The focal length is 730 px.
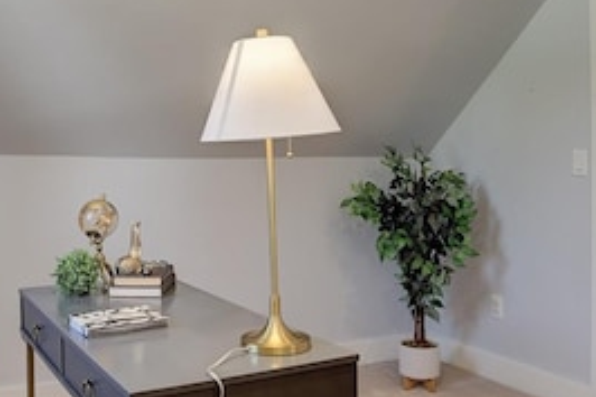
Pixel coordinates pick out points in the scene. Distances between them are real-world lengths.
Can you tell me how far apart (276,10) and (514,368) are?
7.07 ft

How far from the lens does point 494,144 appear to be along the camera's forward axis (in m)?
3.85

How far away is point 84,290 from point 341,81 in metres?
1.74

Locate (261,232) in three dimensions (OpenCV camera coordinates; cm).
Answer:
(-20, 17, 378)

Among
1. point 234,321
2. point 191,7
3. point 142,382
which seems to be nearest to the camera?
point 142,382

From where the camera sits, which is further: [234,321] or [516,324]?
[516,324]

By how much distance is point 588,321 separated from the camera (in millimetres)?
3469

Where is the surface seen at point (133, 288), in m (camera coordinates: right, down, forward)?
(-0.49, 0.26, 2.13)

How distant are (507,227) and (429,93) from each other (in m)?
0.77

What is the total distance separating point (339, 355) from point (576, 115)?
2215mm

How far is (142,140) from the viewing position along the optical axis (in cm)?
330

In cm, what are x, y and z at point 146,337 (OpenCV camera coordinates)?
(-37, 33, 177)

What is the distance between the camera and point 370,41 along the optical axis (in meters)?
3.31

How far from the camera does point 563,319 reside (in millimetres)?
3583

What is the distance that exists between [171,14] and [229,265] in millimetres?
1394

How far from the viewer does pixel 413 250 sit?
12.0 ft

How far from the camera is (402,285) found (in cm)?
395

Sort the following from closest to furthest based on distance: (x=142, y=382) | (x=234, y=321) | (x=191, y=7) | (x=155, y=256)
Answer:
(x=142, y=382)
(x=234, y=321)
(x=191, y=7)
(x=155, y=256)

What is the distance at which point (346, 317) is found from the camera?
408 cm

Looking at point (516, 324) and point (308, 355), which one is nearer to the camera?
point (308, 355)

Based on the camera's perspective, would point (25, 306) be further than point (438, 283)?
No

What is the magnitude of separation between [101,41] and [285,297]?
1717 mm

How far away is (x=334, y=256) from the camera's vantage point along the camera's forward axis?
4.01 metres
